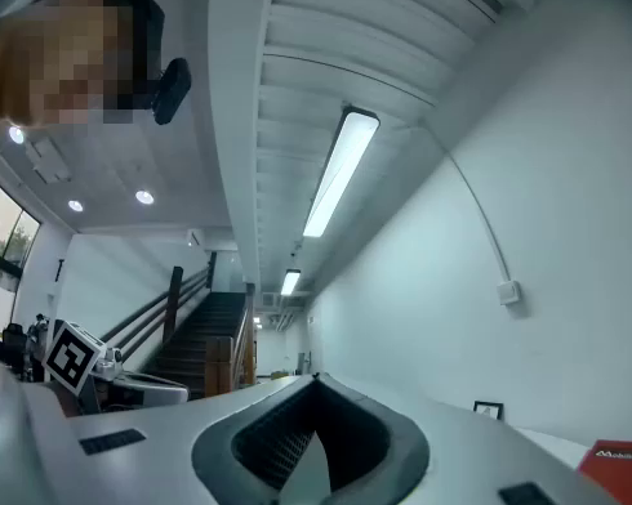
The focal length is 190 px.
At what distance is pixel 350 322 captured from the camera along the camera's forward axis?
7.172ft

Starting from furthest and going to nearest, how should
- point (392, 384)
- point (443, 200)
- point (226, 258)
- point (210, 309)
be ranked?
point (226, 258)
point (210, 309)
point (392, 384)
point (443, 200)

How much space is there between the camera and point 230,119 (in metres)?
1.012

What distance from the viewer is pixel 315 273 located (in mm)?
3717

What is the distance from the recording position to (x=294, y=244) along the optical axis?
2.722m

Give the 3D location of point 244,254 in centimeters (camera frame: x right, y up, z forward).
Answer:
(-91.9, -1.2, 243.0)

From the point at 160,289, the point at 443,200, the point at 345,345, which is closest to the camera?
the point at 443,200

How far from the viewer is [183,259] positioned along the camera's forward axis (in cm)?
353.8

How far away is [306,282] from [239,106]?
3427 millimetres

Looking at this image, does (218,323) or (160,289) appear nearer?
(160,289)

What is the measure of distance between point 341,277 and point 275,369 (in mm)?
3341

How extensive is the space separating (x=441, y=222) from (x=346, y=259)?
4.916 ft

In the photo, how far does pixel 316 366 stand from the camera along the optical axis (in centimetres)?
337.9

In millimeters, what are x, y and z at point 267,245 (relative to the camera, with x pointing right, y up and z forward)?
(-674, 106, 2690)

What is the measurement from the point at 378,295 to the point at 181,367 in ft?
9.075

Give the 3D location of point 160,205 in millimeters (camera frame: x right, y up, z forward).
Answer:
(-2225, 749, 2386)

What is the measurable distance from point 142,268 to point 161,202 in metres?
0.978

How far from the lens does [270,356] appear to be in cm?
439.6

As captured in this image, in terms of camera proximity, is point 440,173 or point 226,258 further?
point 226,258

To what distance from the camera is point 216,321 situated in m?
3.255

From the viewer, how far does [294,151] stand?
1.486 metres

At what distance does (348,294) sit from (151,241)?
119.90 inches

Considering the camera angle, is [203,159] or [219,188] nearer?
[203,159]
